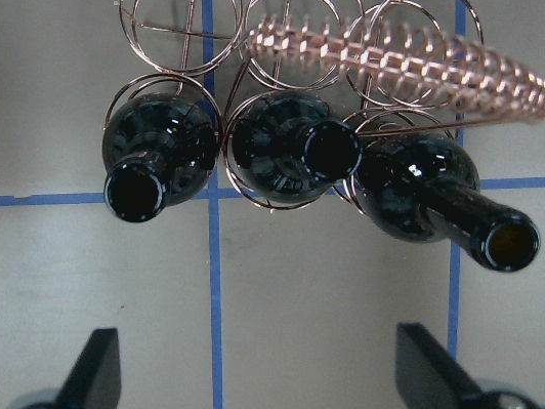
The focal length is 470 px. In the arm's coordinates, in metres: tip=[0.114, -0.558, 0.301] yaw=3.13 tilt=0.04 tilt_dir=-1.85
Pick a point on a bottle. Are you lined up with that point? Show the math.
Bottle: at (159, 175)
Going straight down, the gripper lands at: (229, 207)
Error right in the image ≈ -0.036 m
Error up in the image ≈ 0.053 m
Image right, in the arm's axes = (cos(yaw), sin(yaw)) = (cos(3.13), sin(3.13)) = (-1.000, 0.012)
Image up, in the arm's axes = (-sin(yaw), cos(yaw)) = (-0.012, -1.000)
Move = error right × image right + error up × image up = -0.036 × (-1.000, 0.012) + 0.053 × (-0.012, -1.000) = (0.035, -0.053) m
Goal = tip + move = (0.114, -0.558) + (0.035, -0.053) = (0.149, -0.611) m
Length of the move = √(0.035² + (-0.053)²) = 0.064 m
Lined up (within 0.02 m)? 0.064 ≥ 0.02, so no
